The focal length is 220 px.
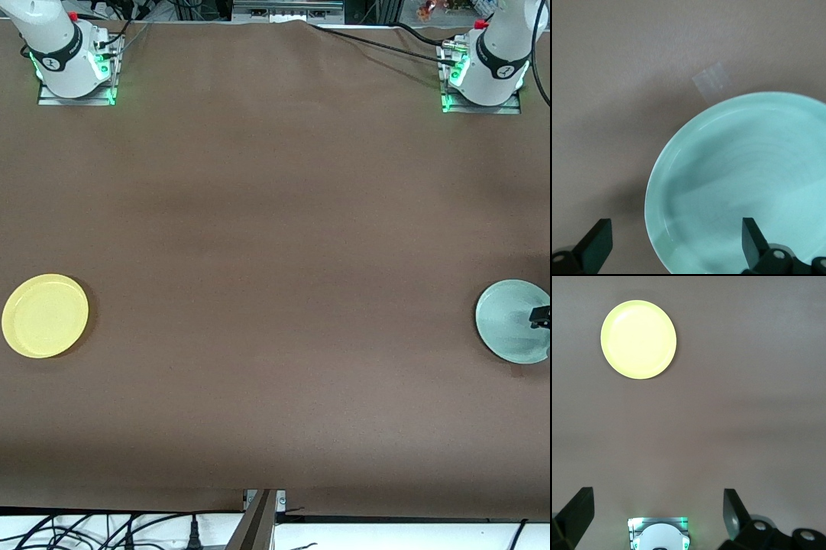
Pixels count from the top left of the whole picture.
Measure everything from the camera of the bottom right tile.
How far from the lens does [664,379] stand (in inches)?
23.04

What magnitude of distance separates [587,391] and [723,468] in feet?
1.475

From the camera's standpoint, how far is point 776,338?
1.888 ft

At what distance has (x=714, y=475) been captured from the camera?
0.680 meters

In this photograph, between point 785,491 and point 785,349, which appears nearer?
point 785,349

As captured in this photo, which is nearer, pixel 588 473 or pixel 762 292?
pixel 762 292

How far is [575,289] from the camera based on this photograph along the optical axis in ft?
1.661

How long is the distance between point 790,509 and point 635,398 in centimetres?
61.2

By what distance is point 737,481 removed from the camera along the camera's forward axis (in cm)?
69.1

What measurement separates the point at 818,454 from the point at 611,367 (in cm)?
65.1

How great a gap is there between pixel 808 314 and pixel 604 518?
83.2cm

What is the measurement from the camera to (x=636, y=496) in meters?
0.683

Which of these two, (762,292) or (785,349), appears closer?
(762,292)

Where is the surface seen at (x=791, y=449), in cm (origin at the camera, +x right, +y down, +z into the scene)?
(30.3, 10.8, 67.2)

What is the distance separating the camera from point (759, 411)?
63.0 centimetres

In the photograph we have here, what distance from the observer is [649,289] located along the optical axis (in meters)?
0.520

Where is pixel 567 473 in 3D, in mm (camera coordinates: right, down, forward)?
(-368, 183, 644)

